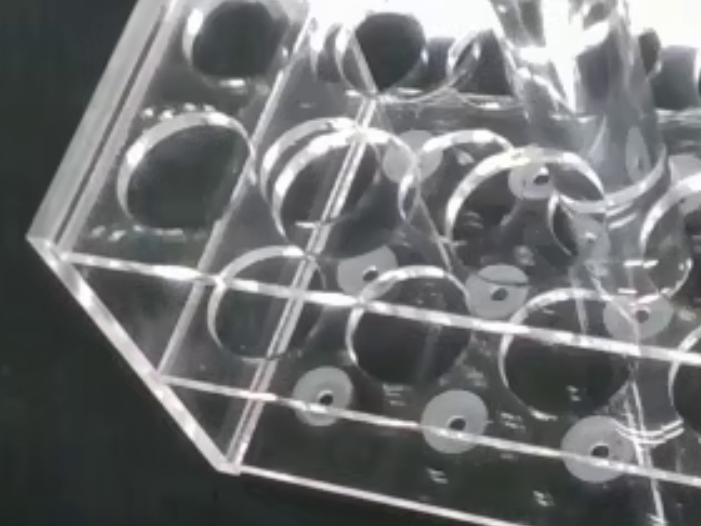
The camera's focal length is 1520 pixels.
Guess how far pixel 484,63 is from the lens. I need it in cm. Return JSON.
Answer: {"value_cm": 28.5}
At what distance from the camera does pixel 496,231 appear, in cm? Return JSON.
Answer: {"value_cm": 26.8}
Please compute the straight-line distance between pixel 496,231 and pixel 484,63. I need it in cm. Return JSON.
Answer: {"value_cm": 3.6}
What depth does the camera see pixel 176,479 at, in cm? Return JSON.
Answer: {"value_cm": 26.5}
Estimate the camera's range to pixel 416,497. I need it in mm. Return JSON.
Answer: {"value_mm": 250}
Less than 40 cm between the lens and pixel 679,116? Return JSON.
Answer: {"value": true}
